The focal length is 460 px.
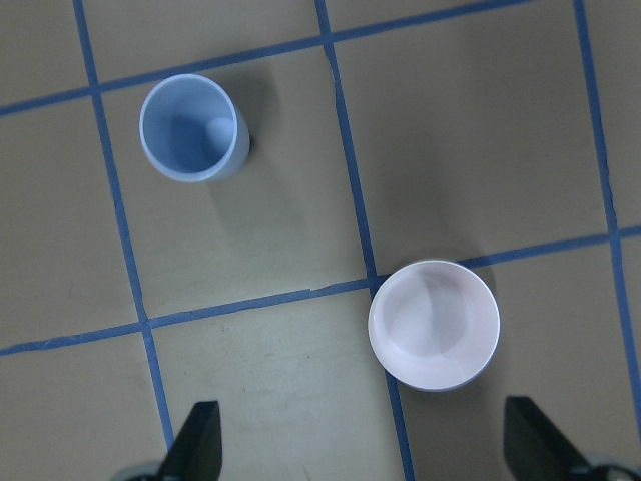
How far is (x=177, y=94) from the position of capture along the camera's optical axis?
1.328 feet

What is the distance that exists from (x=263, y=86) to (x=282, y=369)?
0.938 feet

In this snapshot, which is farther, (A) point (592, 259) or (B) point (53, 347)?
(B) point (53, 347)

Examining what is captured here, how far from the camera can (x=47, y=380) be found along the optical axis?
1.606 ft

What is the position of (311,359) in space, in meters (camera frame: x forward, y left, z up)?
(0.475, 0.013, -0.123)

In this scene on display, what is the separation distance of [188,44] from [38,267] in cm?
27.6

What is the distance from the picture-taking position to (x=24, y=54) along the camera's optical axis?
466 mm

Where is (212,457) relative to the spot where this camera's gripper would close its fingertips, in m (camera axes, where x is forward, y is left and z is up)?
(-0.025, 0.045, -0.005)

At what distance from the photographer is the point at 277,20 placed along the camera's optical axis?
1.484ft

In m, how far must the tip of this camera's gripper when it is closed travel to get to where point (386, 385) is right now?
0.330

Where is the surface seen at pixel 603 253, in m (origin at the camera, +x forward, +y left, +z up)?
(0.454, -0.273, -0.013)

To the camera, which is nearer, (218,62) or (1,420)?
(218,62)

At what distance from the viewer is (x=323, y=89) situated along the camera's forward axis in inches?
17.93

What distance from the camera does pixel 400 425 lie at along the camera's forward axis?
0.476 metres

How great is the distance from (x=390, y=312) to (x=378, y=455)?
15.2cm

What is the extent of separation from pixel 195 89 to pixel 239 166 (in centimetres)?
8.2

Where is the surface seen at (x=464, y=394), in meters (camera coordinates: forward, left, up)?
(0.471, -0.142, -0.157)

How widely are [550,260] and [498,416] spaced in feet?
0.547

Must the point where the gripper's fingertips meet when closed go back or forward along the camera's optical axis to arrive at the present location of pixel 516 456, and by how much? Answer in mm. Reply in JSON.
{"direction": "back", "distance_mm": 24}

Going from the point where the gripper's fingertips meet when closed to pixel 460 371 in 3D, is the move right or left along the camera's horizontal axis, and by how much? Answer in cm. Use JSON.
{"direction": "right", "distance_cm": 11.6}

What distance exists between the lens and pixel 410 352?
0.466 m

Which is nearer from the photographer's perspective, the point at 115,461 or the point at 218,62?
the point at 218,62

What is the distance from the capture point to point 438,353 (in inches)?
18.26

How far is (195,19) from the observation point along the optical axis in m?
0.456

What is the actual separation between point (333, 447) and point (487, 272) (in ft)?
0.786
